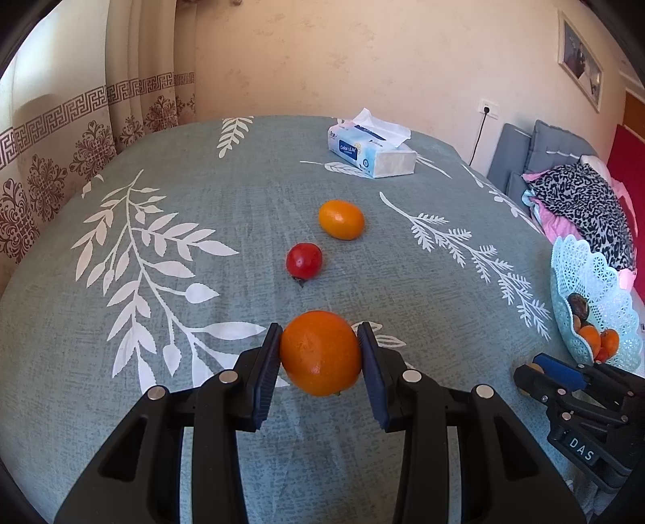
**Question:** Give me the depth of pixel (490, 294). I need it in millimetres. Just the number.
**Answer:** 205

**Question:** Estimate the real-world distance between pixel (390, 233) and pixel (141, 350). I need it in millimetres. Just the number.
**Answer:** 251

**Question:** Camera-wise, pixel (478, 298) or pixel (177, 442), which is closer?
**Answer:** pixel (177, 442)

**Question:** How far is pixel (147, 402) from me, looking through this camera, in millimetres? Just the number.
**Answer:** 56

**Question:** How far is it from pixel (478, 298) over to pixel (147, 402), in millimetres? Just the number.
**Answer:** 253

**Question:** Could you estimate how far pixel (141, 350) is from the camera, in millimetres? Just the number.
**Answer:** 134

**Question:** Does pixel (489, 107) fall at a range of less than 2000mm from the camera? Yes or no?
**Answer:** Yes

